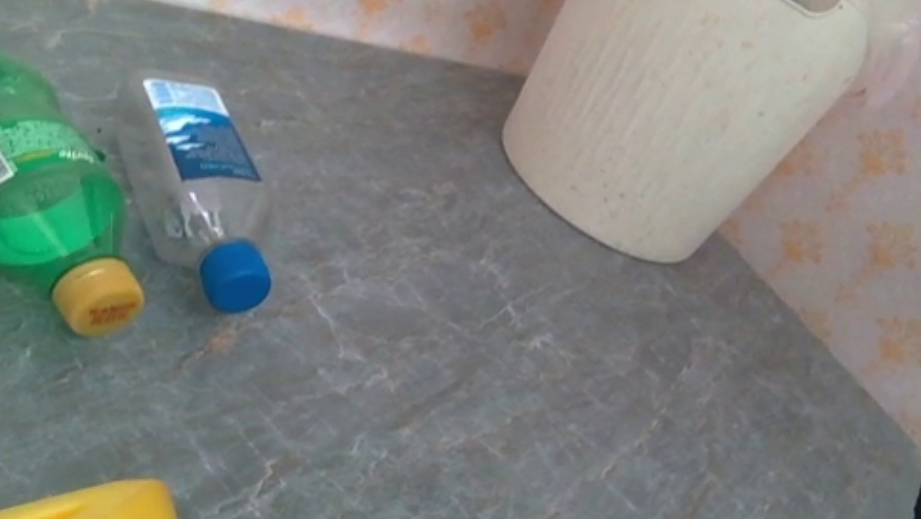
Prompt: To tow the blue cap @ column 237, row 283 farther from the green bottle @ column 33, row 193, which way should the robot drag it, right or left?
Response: right

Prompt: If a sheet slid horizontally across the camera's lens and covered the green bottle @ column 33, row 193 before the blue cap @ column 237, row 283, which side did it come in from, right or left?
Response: left

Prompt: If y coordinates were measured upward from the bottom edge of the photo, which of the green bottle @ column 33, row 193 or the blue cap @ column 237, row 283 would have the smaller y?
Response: the blue cap

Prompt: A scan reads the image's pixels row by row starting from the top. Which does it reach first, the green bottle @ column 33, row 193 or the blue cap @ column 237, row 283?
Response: the green bottle

